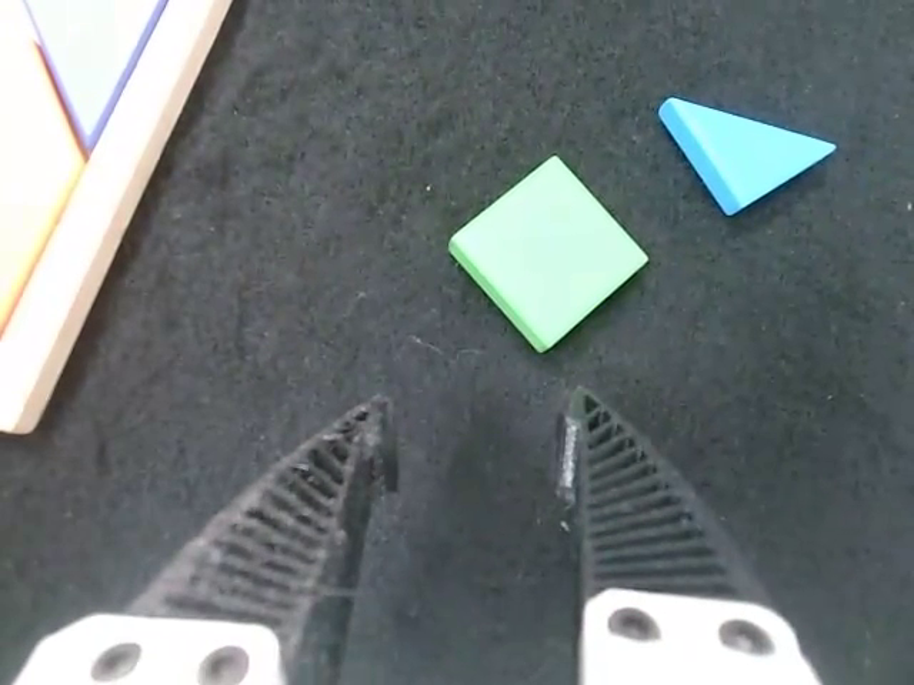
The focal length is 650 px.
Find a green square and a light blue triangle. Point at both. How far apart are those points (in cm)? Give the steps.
Green square: pixel (547, 253), depth ≈ 15.7 cm
Light blue triangle: pixel (743, 141), depth ≈ 16.9 cm
Gap across the image ≈ 6.1 cm
Depth gap = 16.9 - 15.7 = 1.2 cm
Straight-line distance = √(gap across the image² + depth gap²) = √(6.1² + 1.2²) = 6.2 cm
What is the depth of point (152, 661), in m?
0.071
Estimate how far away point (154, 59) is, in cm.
15.9
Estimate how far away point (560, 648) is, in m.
0.151
